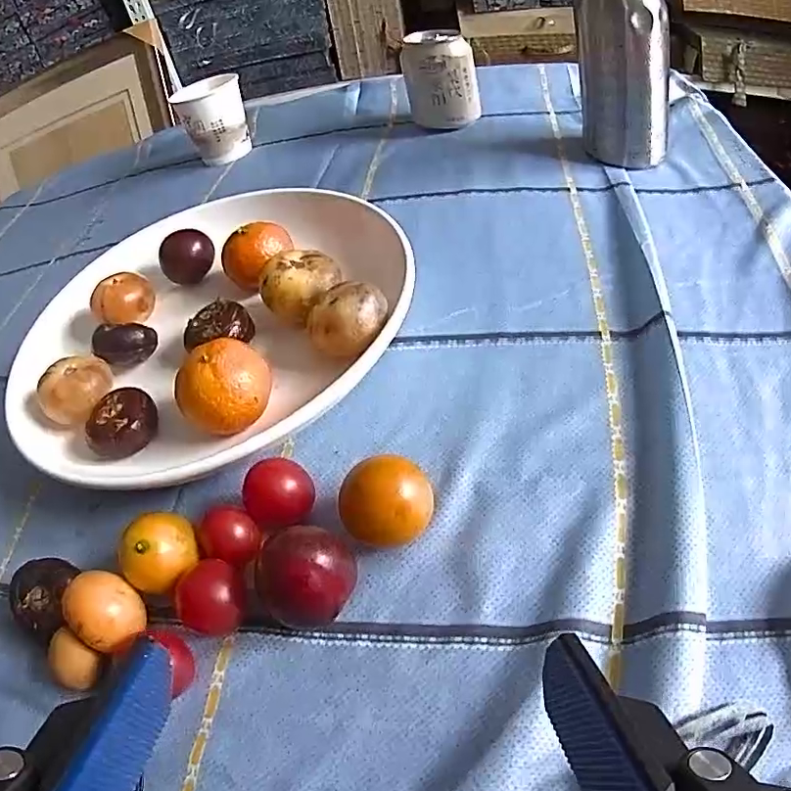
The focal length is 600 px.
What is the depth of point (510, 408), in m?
0.280
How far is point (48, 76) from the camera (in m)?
1.096
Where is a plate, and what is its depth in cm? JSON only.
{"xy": [332, 223], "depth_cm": 36.8}
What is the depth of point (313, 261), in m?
0.312
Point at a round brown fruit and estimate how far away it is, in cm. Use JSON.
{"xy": [70, 387], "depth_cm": 30.3}
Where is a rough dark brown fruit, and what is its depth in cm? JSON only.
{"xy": [217, 320], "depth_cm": 31.6}
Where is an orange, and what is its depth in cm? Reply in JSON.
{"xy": [222, 382], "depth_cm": 26.7}
